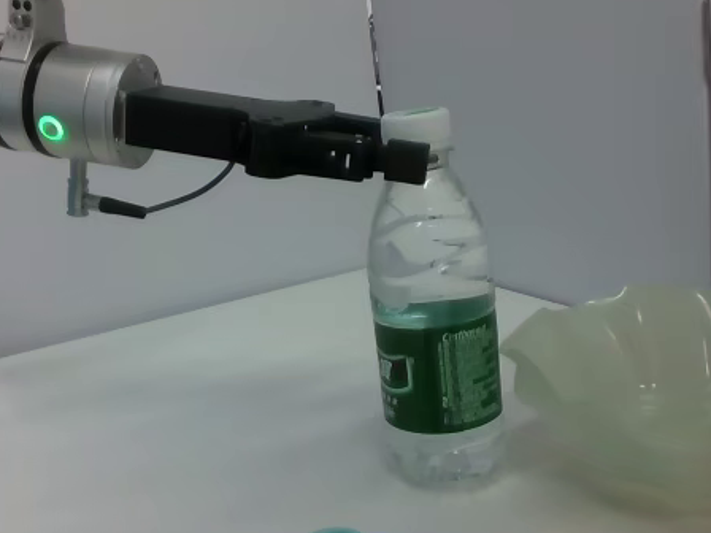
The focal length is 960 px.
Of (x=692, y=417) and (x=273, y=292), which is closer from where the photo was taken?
(x=692, y=417)

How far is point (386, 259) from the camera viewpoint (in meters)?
0.448

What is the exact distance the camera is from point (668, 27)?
23.54 inches

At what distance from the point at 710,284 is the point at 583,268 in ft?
0.390

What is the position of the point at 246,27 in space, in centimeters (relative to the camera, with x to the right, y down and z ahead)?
(-9.7, -21.1, 86.0)

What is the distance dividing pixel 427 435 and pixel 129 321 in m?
0.472

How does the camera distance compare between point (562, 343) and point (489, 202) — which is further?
point (489, 202)

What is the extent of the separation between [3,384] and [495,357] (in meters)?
0.427

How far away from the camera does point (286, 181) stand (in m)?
0.903

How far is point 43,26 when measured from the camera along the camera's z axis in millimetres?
470

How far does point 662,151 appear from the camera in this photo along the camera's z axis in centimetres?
62.4

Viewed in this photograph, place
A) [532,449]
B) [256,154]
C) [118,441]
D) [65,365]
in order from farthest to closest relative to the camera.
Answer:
1. [65,365]
2. [118,441]
3. [532,449]
4. [256,154]

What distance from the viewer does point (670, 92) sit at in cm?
60.8

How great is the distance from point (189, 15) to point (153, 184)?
0.149 m

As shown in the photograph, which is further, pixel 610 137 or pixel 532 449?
pixel 610 137

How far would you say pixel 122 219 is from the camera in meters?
0.846

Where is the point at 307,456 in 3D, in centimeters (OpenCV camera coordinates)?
(-2.7, 10.6, 53.0)

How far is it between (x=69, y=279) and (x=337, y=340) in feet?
0.858

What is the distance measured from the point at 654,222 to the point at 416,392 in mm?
268

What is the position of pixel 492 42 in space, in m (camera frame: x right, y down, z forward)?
(0.105, -0.173, 0.756)

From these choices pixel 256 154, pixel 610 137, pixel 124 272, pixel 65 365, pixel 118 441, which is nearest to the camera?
pixel 256 154

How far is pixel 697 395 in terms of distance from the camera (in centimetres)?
52.8

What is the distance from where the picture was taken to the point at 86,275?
33.08 inches
